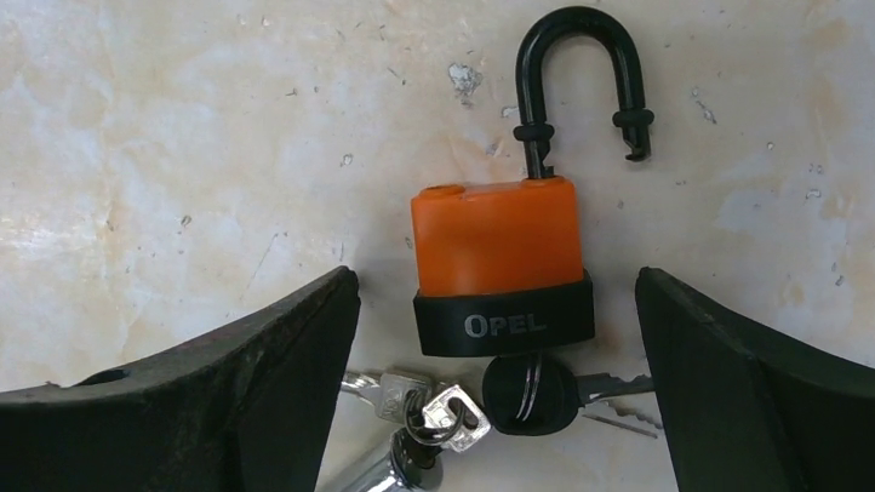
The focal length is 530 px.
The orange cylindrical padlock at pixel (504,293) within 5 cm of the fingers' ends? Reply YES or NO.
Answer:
YES
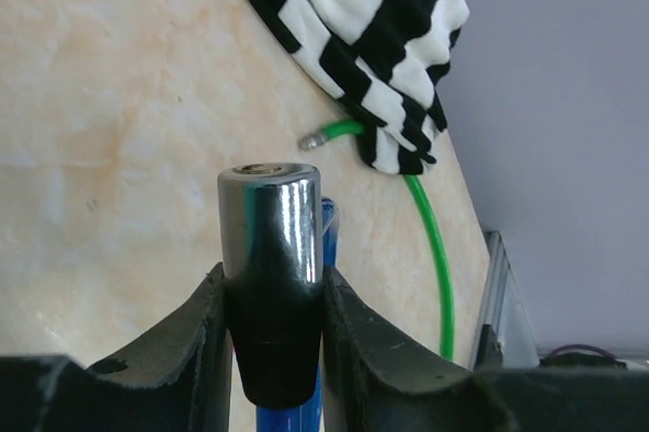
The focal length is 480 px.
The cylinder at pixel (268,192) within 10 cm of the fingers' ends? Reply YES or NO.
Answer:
YES
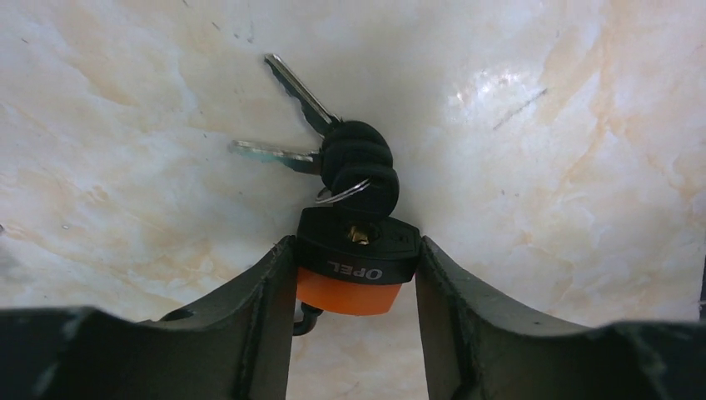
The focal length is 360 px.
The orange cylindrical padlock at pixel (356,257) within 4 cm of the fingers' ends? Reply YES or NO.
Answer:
YES
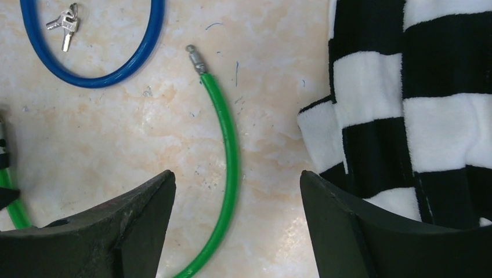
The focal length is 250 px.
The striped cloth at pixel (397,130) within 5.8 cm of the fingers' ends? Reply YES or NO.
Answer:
NO
